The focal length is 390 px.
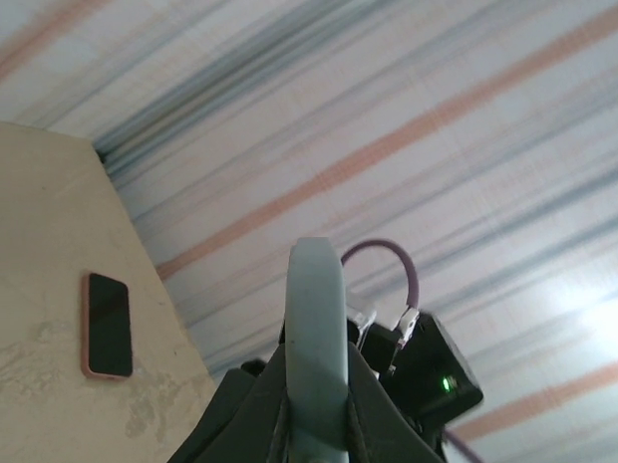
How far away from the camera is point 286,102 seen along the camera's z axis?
0.714 meters

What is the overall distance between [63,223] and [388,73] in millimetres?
578

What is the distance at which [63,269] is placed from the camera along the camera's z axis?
20.48 inches

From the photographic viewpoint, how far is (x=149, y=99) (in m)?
0.684

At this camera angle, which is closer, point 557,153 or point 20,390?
point 20,390

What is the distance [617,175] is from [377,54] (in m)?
0.452

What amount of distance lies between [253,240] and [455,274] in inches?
14.72

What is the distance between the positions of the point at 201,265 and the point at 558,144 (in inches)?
26.66

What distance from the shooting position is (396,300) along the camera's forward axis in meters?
0.710

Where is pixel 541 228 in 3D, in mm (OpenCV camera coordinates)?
(399, -5, 662)

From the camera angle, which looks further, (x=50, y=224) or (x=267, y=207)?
(x=267, y=207)

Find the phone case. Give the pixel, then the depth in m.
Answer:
[109, 327], 0.530 m

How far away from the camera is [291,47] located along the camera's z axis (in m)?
0.696

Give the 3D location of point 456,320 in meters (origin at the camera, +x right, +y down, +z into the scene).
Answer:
(0.263, 0.159, 0.696)

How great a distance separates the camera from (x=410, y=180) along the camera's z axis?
69.1 centimetres

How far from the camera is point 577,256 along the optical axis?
65.6 cm

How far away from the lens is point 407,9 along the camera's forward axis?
2.194 ft

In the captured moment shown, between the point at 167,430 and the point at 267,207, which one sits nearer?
the point at 167,430
